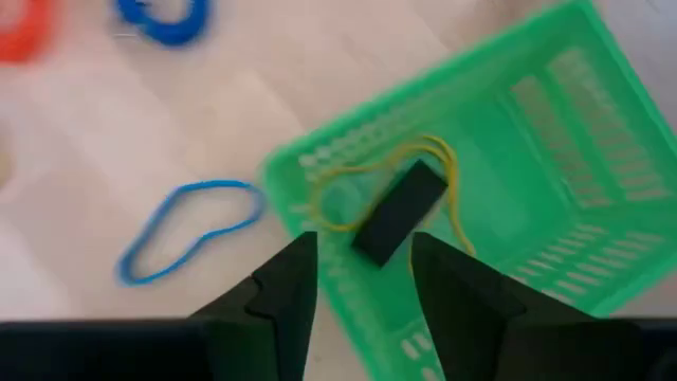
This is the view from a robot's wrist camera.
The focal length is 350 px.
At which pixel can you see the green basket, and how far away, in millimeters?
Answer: (550, 138), 183 millimetres
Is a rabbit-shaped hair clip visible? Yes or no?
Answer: no
